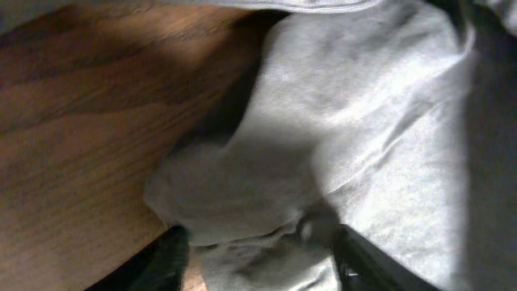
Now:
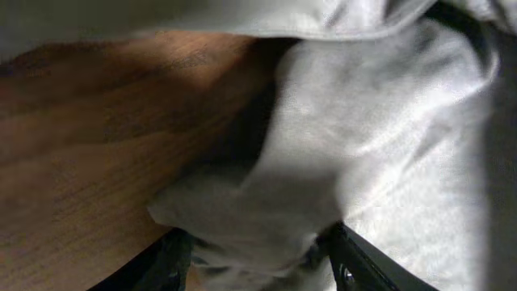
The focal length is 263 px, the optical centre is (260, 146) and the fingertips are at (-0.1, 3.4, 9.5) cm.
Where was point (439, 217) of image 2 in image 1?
[421, 190]
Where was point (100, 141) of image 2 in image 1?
[98, 111]
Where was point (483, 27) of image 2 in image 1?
[461, 2]
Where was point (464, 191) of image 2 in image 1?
[445, 166]
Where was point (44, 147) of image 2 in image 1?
[44, 116]
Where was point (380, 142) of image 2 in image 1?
[360, 111]
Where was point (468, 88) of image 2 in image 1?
[446, 62]
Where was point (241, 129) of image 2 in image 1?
[232, 102]
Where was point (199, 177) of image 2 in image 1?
[193, 146]
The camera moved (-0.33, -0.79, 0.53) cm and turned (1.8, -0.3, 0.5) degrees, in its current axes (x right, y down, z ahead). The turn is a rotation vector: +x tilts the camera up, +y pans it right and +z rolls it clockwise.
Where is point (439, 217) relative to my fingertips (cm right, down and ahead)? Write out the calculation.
In image 1: (421, 190)
Lens distortion: small
Corrected for the turn = (421, 190) rotated by (-1.8, 0.3, -0.5) degrees = (424, 197)
Parallax in y = 197 - 217 = -20 px
Pixels from centre = 197 - 146 = 51 px
Depth = (focal length · move down - pixels from centre · move ahead) / parallax = (263 · (-0.79) - 51 · 0.53) / (-20) = (-207.77 - 27.03) / (-20) = -234.8 / (-20) = 11.7 cm
Right of the camera = (x - centre x) · depth / focal length = (439 - 260) · 11.7 / 263 = 8.0 cm
Down from the camera = (y - centre y) · depth / focal length = (217 - 146) · 11.7 / 263 = 3.2 cm
From the fingertips = (right, down, depth) - fingertips = (8.0, 3.2, 11.7) - (-0.1, 3.4, 9.5) = (8.1, -0.2, 2.2) cm
If I closed now, would that point be between the fingertips? no
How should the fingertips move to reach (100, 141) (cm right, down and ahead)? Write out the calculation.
In image 1: (98, 111)
Lens distortion: small
Corrected for the turn = (98, 111) rotated by (-1.8, 0.3, -0.5) degrees = (100, 121)
Parallax in y = 121 - 141 = -20 px
Pixels from centre = 121 - 146 = -25 px
Depth = (focal length · move down - pixels from centre · move ahead) / parallax = (263 · (-0.79) - (-25) · 0.53) / (-20) = (-207.77 - (-13.25)) / (-20) = -194.52 / (-20) = 9.7 cm
Right of the camera = (x - centre x) · depth / focal length = (100 - 260) · 9.7 / 263 = -5.9 cm
Down from the camera = (y - centre y) · depth / focal length = (141 - 146) · 9.7 / 263 = -0.2 cm
From the fingertips = (right, down, depth) - fingertips = (-5.9, -0.2, 9.7) - (-0.1, 3.4, 9.5) = (-5.8, -3.6, 0.2) cm
If I closed now, would that point be between the fingertips? no
